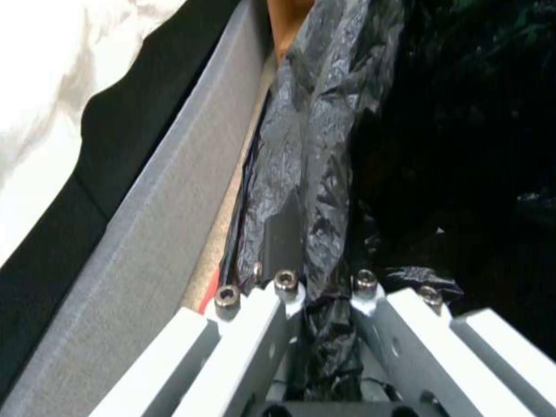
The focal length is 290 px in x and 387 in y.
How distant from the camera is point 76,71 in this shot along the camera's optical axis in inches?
12.59

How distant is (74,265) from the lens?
391mm

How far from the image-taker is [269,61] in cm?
100.3

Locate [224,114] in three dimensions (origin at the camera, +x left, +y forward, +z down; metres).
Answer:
(0.128, 0.711, -0.171)

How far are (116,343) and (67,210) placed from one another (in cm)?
15.8

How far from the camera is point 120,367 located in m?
0.43

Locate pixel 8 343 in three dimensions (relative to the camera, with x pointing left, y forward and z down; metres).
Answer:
(0.292, 0.317, 0.110)

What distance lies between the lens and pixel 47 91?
0.28 m

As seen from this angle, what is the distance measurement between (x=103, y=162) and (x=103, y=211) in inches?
2.15

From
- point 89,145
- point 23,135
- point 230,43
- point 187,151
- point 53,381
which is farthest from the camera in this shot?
point 230,43

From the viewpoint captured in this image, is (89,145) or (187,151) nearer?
(89,145)

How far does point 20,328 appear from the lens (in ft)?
1.08

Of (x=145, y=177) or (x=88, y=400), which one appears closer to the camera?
(x=88, y=400)

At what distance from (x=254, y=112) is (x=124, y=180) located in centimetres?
48.2

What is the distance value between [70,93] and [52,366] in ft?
0.79

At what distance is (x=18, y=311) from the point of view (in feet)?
1.07

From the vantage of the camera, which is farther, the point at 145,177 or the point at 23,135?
the point at 145,177

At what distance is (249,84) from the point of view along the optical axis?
2.805 ft

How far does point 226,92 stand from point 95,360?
507 mm

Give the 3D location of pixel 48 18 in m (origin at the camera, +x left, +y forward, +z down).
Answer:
(0.219, 0.279, -0.136)

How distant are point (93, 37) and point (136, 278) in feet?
0.85

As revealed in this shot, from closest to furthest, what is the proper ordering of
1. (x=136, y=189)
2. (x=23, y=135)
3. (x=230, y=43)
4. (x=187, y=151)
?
(x=23, y=135) → (x=136, y=189) → (x=187, y=151) → (x=230, y=43)

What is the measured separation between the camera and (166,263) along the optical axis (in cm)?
52.1
